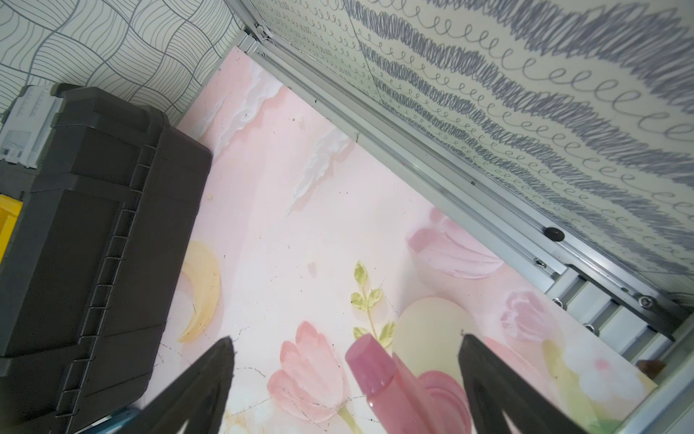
### From the wrist camera view, how far is the aluminium rail located at 413,150 from the fingertips?
approx. 28.7 centimetres

